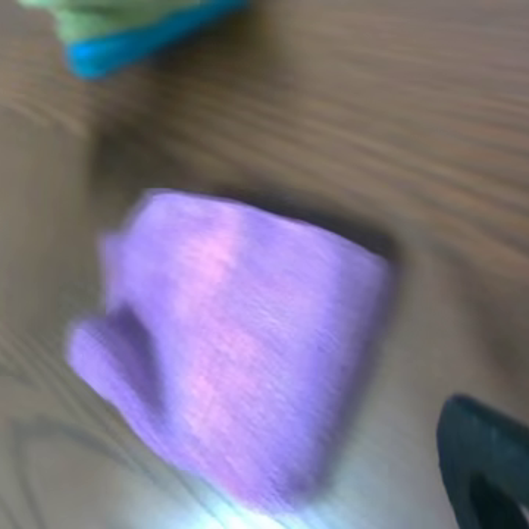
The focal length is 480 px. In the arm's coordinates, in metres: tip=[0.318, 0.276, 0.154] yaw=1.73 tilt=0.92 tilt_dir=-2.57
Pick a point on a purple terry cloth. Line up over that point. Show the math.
Purple terry cloth: pixel (221, 351)
Going straight down, the gripper lands at: (352, 448)
Offset right in the image ≈ -0.048 m
Offset up in the image ≈ 0.042 m
Image right, in the arm's axes = (cos(yaw), sin(yaw)) = (cos(1.73), sin(1.73)) = (-0.159, 0.987)
Image up, in the arm's axes = (-sin(yaw), cos(yaw)) = (-0.987, -0.159)
Move = offset right * image right + offset up * image up = -0.048 * (-0.159, 0.987) + 0.042 * (-0.987, -0.159) = (-0.034, -0.054) m
Goal = tip + move = (0.318, 0.276) + (-0.034, -0.054) = (0.284, 0.222) m
Distance to move = sqrt((-0.034)^2 + (-0.054)^2) = 0.064 m
Lined up to begin with (within 0.02 m)? 0.064 >= 0.02, so no
